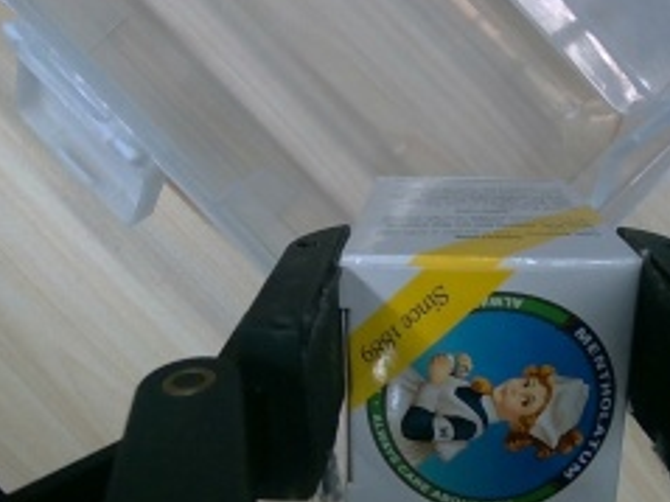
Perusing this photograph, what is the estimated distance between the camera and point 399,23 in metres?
0.307

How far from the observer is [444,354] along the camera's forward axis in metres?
0.089

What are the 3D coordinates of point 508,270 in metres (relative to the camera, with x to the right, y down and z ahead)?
(0.025, 0.003, 0.084)

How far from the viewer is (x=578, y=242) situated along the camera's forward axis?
8.9cm

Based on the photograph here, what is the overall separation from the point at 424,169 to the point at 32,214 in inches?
7.58

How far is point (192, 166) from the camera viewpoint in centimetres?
22.0

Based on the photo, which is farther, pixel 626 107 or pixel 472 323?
pixel 626 107

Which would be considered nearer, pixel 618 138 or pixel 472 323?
pixel 472 323

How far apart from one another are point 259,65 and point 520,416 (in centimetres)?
26.1

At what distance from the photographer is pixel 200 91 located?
31.5 centimetres

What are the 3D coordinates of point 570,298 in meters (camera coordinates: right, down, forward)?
(0.034, 0.007, 0.084)

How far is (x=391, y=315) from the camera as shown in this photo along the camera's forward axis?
89 mm

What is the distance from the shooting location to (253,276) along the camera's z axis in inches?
12.42

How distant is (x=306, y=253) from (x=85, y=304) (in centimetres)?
25.6

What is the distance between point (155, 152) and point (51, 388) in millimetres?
165

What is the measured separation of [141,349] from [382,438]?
249 millimetres

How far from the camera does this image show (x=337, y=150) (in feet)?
1.019

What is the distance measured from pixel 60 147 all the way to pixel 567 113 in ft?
0.772

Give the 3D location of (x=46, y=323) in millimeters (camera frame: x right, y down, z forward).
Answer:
(-138, 35, 322)

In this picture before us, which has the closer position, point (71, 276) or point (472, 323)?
point (472, 323)

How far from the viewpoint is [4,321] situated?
1.059 ft
